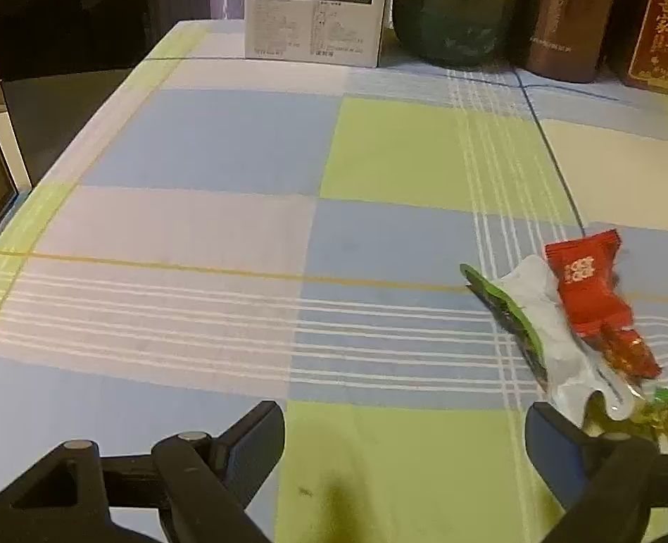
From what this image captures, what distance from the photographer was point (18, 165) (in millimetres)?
807

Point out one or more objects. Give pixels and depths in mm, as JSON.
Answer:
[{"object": "red wrapper", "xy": [586, 285], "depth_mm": 252}]

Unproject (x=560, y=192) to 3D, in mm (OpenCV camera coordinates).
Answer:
(163, -58, 353)

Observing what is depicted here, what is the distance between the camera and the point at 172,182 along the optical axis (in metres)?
0.344

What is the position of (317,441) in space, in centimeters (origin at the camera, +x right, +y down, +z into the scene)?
(-0.8, 7.2, 21.6)

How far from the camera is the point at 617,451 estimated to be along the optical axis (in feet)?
0.278

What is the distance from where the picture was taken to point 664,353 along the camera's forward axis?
246 mm

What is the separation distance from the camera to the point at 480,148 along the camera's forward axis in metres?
0.389

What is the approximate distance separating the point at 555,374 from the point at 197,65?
0.434 metres

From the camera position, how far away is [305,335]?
25.7 centimetres

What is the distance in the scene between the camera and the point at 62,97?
0.734 metres

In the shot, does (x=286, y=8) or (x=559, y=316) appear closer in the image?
(x=559, y=316)

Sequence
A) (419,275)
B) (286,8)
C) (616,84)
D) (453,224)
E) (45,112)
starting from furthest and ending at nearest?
(45,112), (616,84), (286,8), (453,224), (419,275)

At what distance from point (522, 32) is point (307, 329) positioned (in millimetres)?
422

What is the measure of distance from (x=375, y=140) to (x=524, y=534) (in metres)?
0.295

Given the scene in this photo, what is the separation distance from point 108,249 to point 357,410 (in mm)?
179

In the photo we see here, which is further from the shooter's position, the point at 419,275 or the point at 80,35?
the point at 80,35

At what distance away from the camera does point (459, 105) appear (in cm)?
43.9
